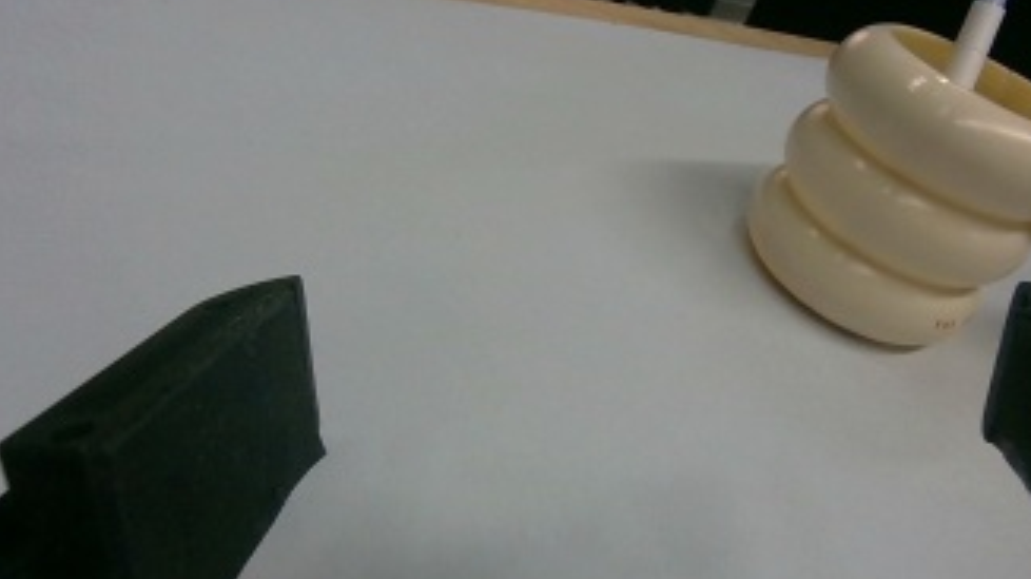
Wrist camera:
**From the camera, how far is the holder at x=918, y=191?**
Close to 9.4 inches.

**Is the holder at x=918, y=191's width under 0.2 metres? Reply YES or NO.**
YES

